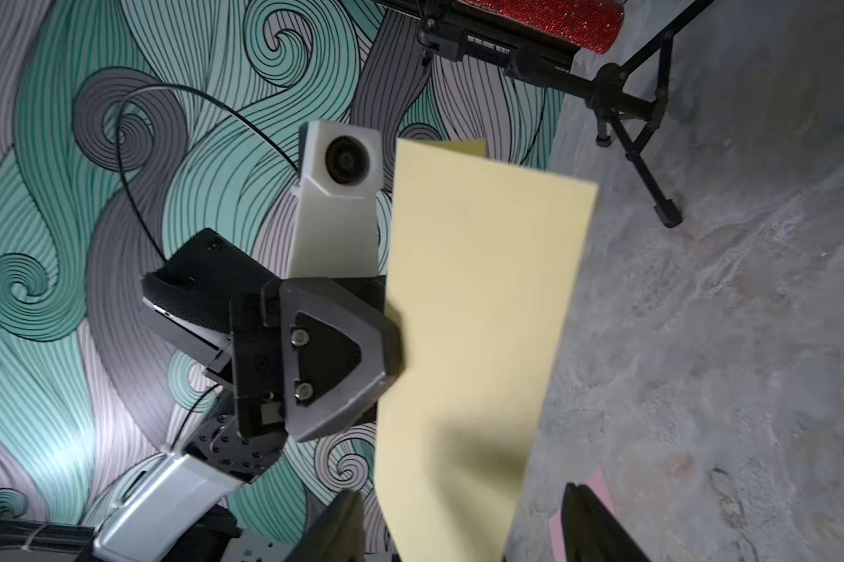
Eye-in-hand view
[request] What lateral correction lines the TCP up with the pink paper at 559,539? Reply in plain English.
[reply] The lateral move that lines the hand up with the pink paper at 559,539 is 2.2 cm right.
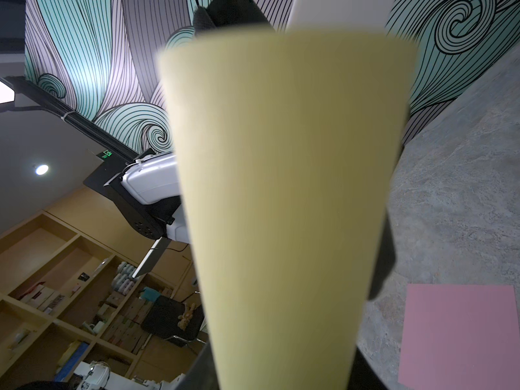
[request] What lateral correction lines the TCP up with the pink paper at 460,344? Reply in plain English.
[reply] The lateral move that lines the hand up with the pink paper at 460,344 is 20.3 cm right.
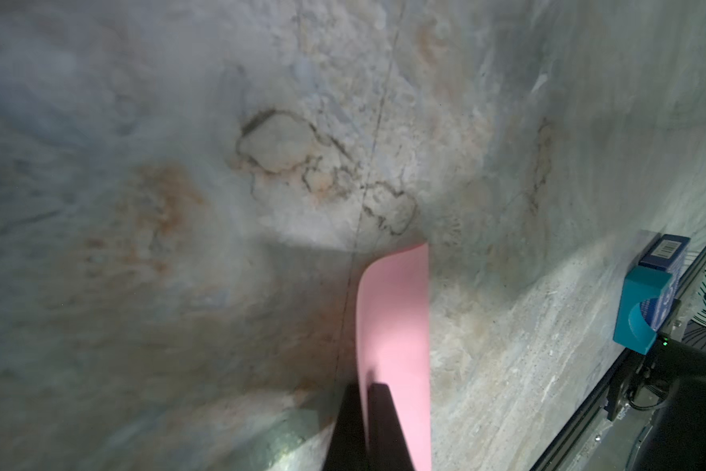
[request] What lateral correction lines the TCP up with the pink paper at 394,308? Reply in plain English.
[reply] The lateral move that lines the hand up with the pink paper at 394,308 is 1.0 cm right.
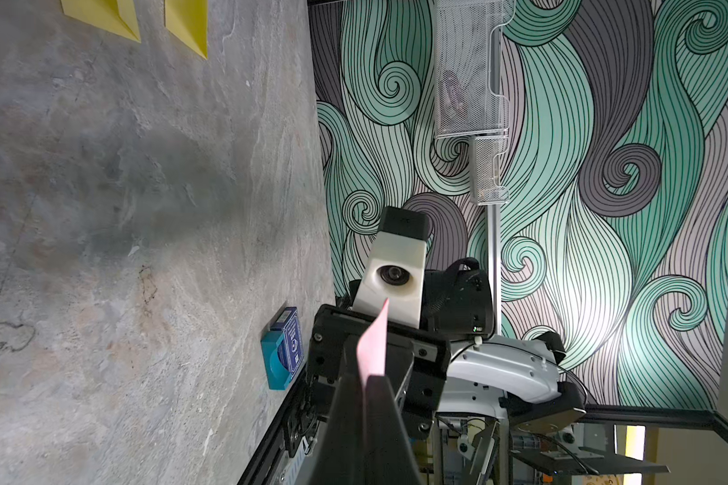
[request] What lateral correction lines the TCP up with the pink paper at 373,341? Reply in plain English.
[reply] The lateral move that lines the hand up with the pink paper at 373,341 is 0.3 cm right.
